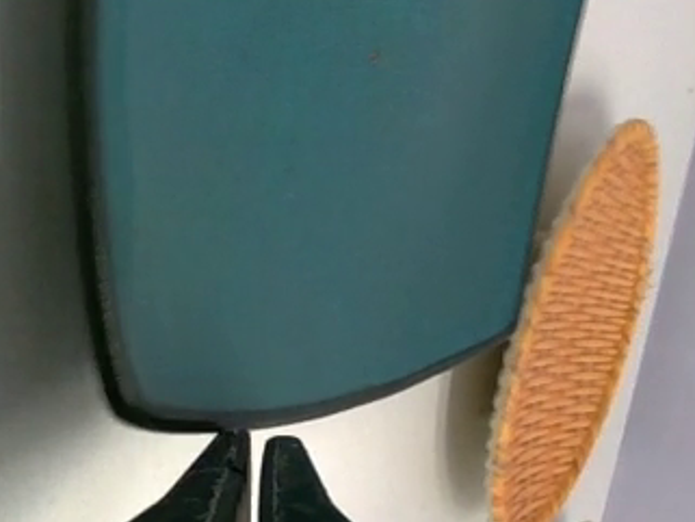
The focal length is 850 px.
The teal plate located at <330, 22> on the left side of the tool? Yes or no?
No
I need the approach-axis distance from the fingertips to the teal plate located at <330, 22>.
Around 65 millimetres
